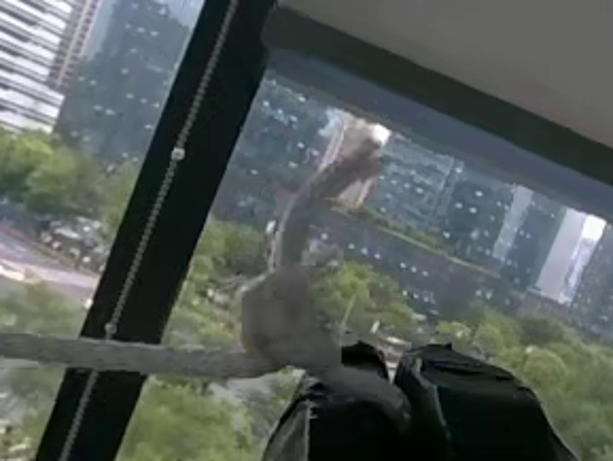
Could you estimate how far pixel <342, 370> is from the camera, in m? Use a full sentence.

The z-distance from the camera to pixel <342, 370> is 0.08 metres.

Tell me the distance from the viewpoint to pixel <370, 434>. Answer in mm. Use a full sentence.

The estimated depth of pixel <370, 434> from the camera is 76 millimetres.

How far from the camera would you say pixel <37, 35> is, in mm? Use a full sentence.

The distance between the lens and pixel <37, 35> is 817 millimetres.

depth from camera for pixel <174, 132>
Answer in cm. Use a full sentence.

From where the picture was taken, pixel <174, 132> is about 80 centimetres away.

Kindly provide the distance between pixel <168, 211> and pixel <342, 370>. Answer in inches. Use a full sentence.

Between pixel <168, 211> and pixel <342, 370>, the distance is 29 inches.

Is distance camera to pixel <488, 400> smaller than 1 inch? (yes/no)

no

